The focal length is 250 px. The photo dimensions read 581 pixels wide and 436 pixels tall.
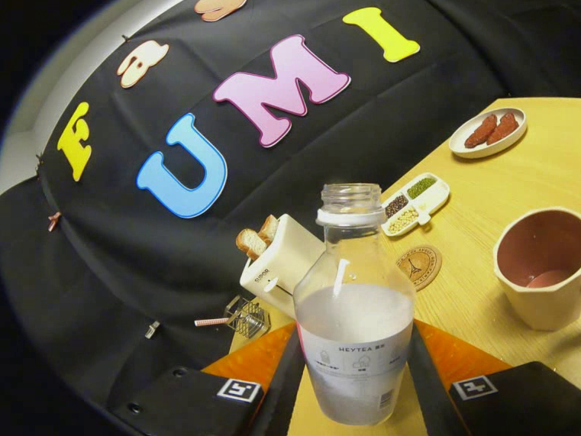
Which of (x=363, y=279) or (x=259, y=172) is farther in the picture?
(x=259, y=172)

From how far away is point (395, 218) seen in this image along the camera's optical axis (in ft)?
1.561

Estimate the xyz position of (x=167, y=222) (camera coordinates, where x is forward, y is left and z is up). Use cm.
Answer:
(75.5, 41.1, -1.5)

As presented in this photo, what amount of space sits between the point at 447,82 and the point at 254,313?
97.9 centimetres

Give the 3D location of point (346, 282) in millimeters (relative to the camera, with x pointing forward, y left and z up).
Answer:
(102, -23, -32)

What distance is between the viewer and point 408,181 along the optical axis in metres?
0.580

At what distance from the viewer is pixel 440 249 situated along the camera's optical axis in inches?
12.84

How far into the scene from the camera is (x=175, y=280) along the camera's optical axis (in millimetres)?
806

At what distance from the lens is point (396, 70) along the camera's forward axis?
0.606 meters

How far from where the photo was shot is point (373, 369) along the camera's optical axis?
0.092 metres

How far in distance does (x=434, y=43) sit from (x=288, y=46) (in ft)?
1.675

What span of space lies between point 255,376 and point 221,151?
701 mm

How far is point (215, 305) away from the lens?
0.828m

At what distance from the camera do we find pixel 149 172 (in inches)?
28.22

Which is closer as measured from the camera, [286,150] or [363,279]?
[363,279]

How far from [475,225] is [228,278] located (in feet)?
2.389

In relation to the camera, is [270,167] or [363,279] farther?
[270,167]
